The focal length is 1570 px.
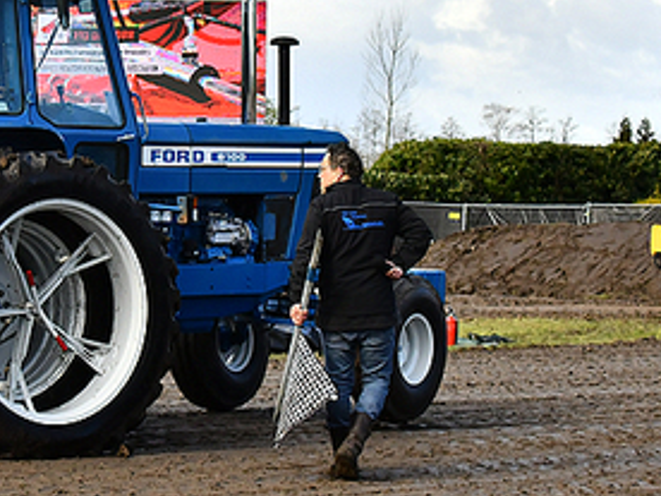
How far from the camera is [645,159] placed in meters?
39.0

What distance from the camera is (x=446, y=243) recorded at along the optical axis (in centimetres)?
3077

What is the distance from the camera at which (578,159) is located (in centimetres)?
3816

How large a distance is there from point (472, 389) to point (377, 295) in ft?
15.7

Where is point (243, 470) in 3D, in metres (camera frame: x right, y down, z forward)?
(-0.46, 1.16, 8.18)

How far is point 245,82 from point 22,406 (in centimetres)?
272

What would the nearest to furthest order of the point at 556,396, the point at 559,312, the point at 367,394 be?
the point at 367,394, the point at 556,396, the point at 559,312

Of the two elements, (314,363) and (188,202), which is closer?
(314,363)

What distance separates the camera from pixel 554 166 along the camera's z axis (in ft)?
124

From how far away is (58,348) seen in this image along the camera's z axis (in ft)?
28.3

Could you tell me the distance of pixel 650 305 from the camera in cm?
2523

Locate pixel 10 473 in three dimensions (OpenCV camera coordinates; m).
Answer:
(-1.56, 1.11, 7.62)

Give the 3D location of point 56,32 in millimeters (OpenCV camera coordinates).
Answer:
(-1514, -1192, 8541)

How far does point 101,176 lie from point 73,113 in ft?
1.91

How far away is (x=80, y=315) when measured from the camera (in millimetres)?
8612

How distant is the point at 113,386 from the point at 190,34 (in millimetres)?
16872

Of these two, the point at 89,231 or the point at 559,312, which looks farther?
the point at 559,312

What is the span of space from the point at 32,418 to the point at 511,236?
904 inches

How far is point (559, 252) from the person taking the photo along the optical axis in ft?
94.9

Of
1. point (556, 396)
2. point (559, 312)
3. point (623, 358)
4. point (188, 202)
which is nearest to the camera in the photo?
point (188, 202)

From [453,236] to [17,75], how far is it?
23.2m

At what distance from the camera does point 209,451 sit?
8859 mm

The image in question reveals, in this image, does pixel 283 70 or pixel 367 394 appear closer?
pixel 367 394
